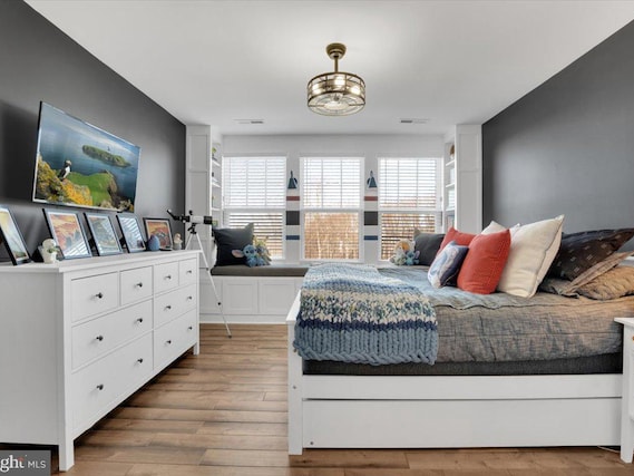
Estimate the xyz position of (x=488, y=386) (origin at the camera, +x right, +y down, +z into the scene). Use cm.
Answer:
(84, 72, 168)

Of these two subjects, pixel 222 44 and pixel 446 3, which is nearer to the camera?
pixel 446 3

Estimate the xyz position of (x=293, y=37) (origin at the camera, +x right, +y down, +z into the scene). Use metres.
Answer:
(-0.16, -1.38, 2.42)

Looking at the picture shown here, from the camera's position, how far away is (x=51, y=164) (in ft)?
7.32

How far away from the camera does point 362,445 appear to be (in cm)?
170

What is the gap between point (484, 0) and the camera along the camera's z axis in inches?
78.2

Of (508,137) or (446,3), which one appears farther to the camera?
(508,137)

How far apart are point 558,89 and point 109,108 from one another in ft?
12.4

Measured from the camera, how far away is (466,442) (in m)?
1.70

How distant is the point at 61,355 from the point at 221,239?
288 cm

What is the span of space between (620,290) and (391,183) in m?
3.42

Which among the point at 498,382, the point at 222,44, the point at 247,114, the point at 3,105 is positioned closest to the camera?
the point at 498,382

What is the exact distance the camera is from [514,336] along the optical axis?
1.66 metres

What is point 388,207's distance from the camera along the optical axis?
196 inches

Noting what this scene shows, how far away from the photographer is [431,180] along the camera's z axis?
4.96m

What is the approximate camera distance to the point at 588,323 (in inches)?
65.3

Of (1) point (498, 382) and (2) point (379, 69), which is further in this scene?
(2) point (379, 69)

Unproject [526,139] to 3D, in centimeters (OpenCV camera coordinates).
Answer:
(209, -98, 343)

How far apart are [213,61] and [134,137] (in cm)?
115

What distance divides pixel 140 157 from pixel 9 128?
1442 millimetres

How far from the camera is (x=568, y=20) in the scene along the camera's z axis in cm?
216

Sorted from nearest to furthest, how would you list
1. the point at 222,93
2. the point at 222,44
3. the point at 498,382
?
the point at 498,382, the point at 222,44, the point at 222,93

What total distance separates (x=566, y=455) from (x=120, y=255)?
289 centimetres
